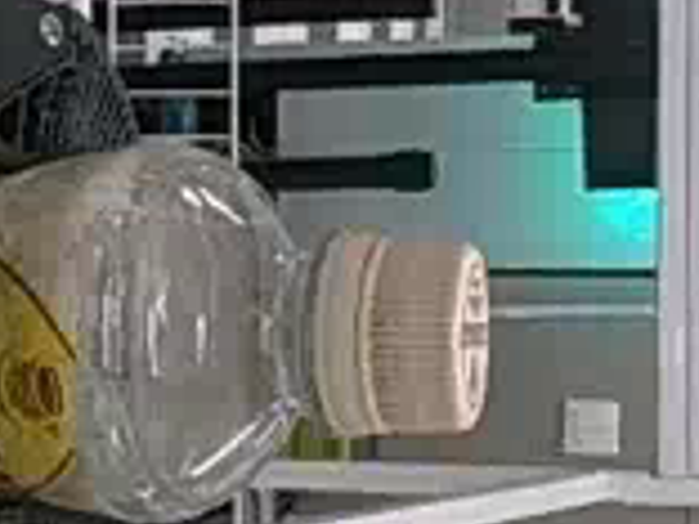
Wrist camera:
From this vantage point, how far off is the surface at x=647, y=512? Measure in feet. Number only.

7

How far off is the surface at x=625, y=38 from whoever took this picture? Measure in feet. Number only.

5

From where this photo was taken, how far away is the surface at x=454, y=167? Measure in feet. Number only.

8

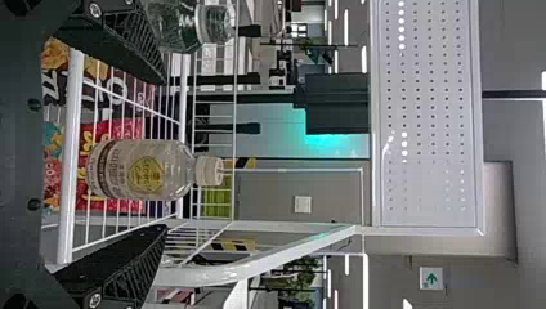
From this vantage point, how far off is the surface at x=453, y=247? Measure in feet. Number only.

7

How far off is the surface at x=484, y=76 from whoever took this picture? Measure in feet. Number only.

8

From where this photo was taken, how far away is the surface at x=347, y=99? Measure in feet. Number only.

5

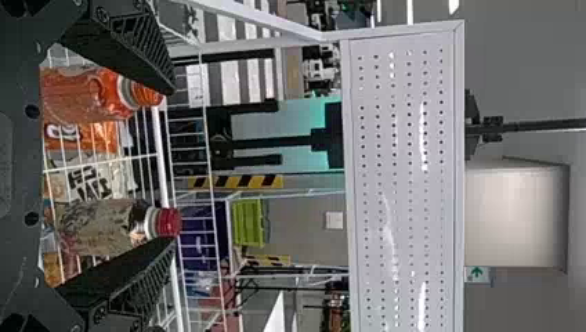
From this vantage point, how far off is the surface at x=512, y=29? Measure in feet. Number only.

8

How far off is the surface at x=473, y=174 from whoever took this picture? Measure in feet. Number only.

7

From where this photo was taken, how far away is the surface at x=389, y=17? Measure in feet. Number only.

22

